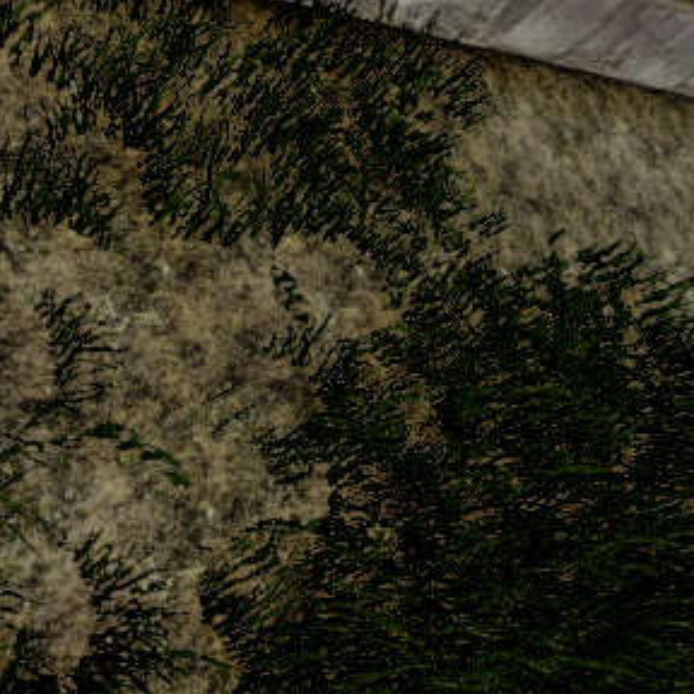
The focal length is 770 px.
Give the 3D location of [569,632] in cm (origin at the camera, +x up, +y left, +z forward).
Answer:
(-121, -94, 332)

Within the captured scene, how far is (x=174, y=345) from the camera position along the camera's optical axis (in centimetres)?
304

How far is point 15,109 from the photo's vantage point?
118 inches

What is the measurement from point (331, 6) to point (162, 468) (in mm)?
2447

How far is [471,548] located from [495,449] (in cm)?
65

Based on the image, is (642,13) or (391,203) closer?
(391,203)

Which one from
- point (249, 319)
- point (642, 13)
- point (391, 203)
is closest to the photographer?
point (249, 319)

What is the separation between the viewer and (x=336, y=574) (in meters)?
3.04

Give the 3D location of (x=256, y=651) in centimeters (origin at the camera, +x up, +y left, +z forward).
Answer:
(-110, 33, 277)

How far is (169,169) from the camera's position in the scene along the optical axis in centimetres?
304

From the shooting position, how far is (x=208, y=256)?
10.7ft

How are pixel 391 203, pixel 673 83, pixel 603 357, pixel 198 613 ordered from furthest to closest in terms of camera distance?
1. pixel 673 83
2. pixel 603 357
3. pixel 391 203
4. pixel 198 613

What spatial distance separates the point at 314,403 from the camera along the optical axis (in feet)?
10.9

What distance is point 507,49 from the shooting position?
473 centimetres

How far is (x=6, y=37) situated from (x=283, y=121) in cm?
117

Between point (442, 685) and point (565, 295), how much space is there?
2412mm

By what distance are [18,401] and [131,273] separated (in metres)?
0.69

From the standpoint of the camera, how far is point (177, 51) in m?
3.48

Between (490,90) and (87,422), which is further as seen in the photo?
(490,90)

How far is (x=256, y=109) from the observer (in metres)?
3.57

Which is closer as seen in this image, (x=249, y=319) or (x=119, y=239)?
(x=119, y=239)

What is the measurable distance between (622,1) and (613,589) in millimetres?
3269

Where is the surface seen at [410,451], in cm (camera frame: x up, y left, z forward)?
(-44, -26, 328)
